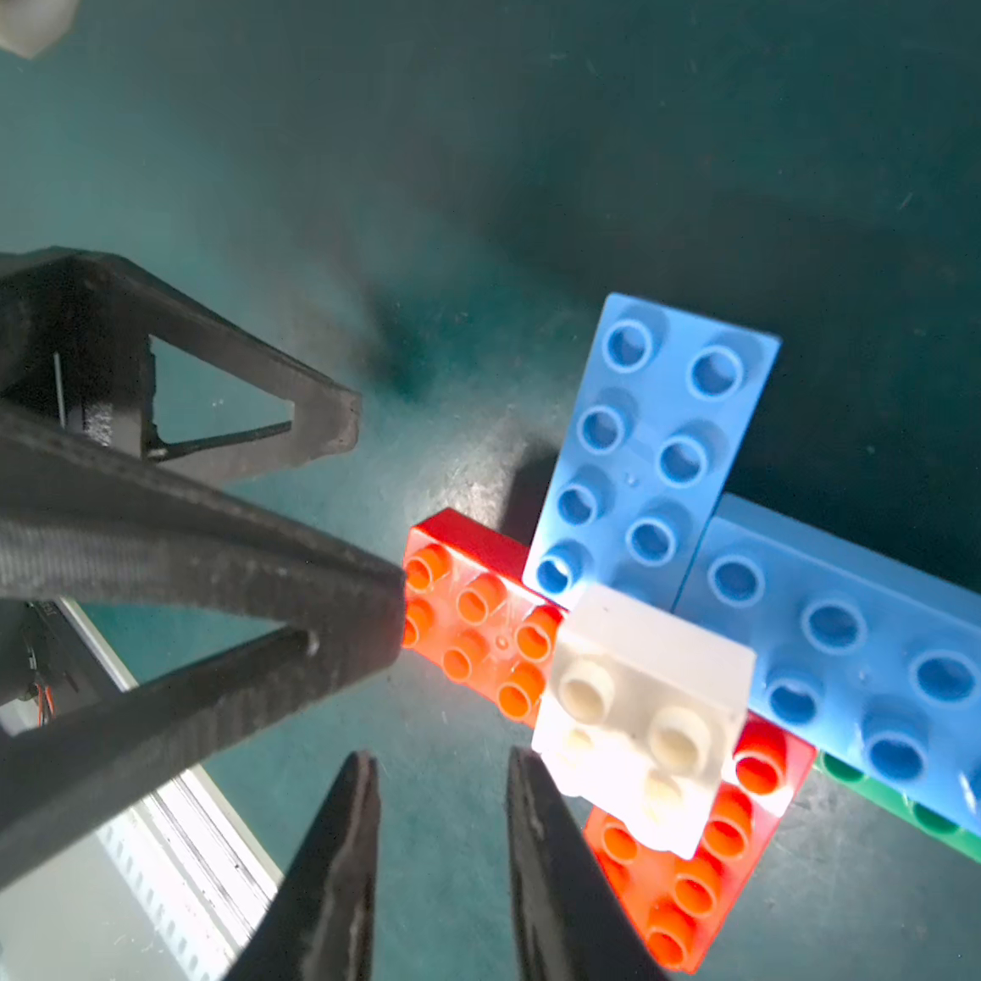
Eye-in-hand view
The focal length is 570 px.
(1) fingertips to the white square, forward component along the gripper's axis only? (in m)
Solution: About 0.007 meters
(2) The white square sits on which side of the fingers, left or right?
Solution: Right
